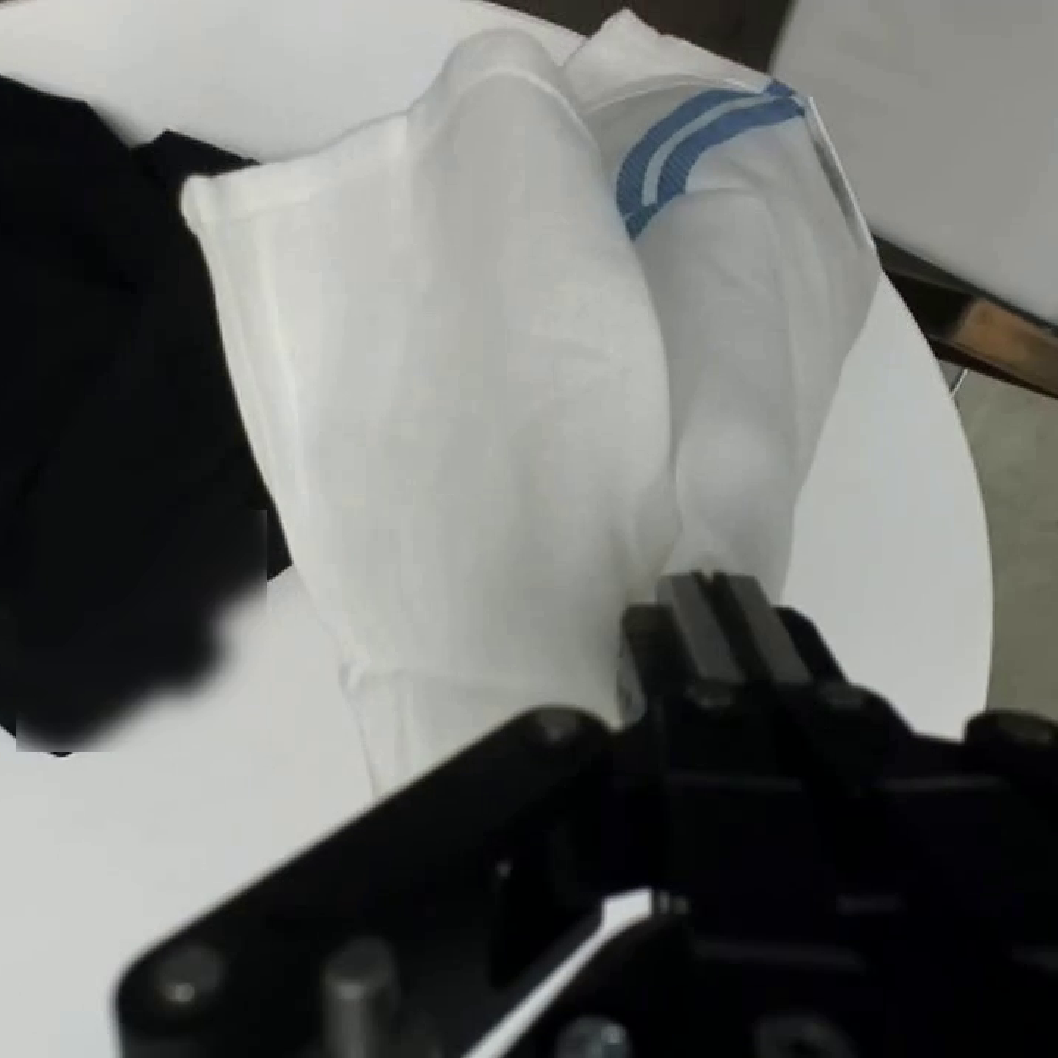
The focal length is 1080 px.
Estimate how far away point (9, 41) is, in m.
0.489
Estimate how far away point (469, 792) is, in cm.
11.0
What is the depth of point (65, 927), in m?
0.637
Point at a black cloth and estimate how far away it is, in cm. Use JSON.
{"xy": [13, 357], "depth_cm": 47.4}
